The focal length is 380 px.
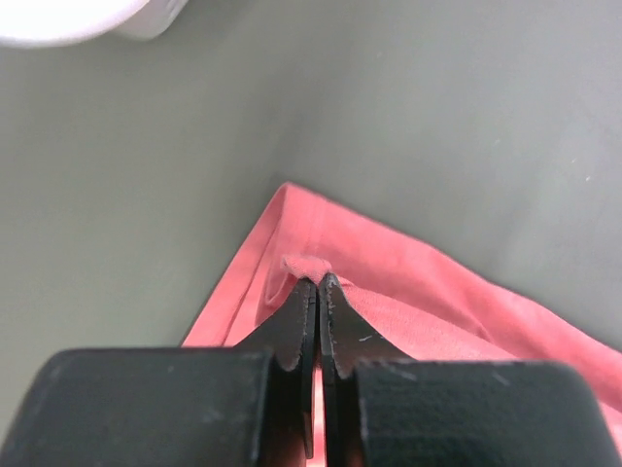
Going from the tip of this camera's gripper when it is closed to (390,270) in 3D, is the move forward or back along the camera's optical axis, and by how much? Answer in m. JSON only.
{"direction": "forward", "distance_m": 0.049}

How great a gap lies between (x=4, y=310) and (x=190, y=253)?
9.4 cm

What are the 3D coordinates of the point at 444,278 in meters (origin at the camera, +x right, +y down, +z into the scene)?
(0.069, 0.024, 0.204)

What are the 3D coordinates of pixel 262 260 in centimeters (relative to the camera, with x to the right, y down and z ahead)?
(-2.7, 1.3, 19.5)

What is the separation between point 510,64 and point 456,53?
34 millimetres

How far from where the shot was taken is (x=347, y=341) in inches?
3.24

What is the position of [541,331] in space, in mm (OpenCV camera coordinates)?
(128, 55, 213)

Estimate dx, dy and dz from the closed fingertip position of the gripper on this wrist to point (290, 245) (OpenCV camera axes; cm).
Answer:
(-1.4, -1.3, 4.2)

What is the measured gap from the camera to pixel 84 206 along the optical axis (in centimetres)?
18.8

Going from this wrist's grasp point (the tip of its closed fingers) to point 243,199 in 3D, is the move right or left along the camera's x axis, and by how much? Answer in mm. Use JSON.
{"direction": "left", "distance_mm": 39}

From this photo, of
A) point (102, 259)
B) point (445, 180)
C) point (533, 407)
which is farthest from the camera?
point (445, 180)

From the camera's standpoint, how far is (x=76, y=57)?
182 millimetres

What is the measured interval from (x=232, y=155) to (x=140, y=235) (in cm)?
6.3

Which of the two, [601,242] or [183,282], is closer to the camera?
[183,282]

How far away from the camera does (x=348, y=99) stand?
0.203 metres

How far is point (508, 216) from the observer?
22.2 centimetres

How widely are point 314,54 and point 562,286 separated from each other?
201mm

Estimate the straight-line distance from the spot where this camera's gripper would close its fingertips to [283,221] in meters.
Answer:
0.056

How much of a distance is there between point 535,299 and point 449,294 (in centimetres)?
6.8

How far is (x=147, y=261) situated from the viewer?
194mm

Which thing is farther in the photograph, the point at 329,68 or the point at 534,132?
the point at 534,132

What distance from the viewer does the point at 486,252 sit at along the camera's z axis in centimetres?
22.2

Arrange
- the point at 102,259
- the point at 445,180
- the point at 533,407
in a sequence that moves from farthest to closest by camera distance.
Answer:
the point at 445,180 → the point at 102,259 → the point at 533,407

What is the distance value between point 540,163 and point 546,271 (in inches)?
2.57

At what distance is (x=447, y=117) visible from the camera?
21.2 cm

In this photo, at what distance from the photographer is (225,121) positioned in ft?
0.638

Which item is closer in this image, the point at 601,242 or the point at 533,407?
the point at 533,407
